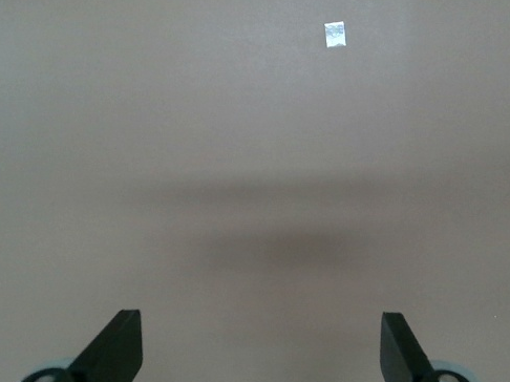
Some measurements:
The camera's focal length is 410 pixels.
Prompt: Estimate how far from the lens the small white tag at [334, 28] is. I need it in cm. Round it.
Response: It's about 51 centimetres away.

Prompt: Exercise: find the lateral displacement from the fingertips to the small white tag at [334, 28]. I need it in cm. Round it.
Response: Probably 7 centimetres right.

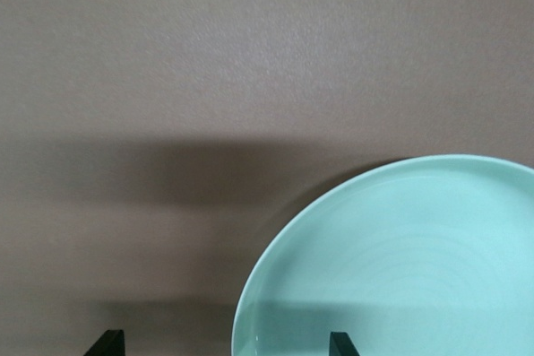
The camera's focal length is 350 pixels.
Prompt: Estimate how far from the lens the green plate at [411, 258] is. I need it in cm. Round it.
Response: It's about 17 centimetres away.

Prompt: Exercise: find the lateral displacement from the fingertips to the green plate at [411, 258]. I need it in cm. Round it.
Response: Probably 9 centimetres right.

